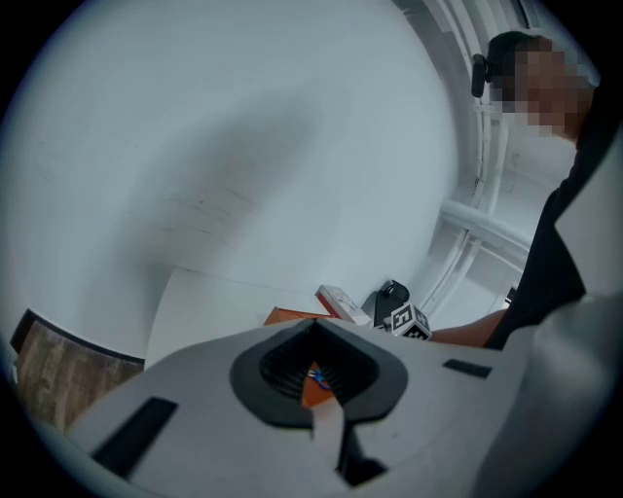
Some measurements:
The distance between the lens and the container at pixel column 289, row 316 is 16.3 inches.
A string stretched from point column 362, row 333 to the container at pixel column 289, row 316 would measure 14.8 inches.
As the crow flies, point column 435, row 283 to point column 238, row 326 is 73.3 inches.
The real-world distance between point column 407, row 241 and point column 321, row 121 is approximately 43.7 inches.
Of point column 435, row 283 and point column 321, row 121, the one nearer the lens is point column 321, row 121.
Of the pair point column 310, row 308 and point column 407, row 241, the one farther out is point column 407, row 241.
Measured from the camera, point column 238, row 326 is 13.9 inches away.
